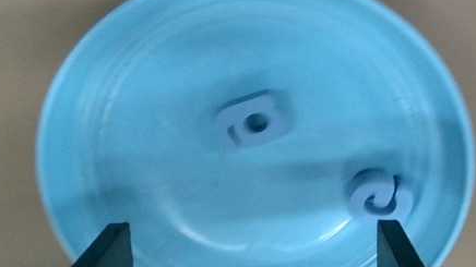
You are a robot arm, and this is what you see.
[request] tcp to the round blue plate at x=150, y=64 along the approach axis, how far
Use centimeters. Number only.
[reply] 4.0
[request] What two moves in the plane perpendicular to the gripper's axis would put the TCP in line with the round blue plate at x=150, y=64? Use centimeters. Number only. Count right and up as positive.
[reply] [-5.0, 6.1]
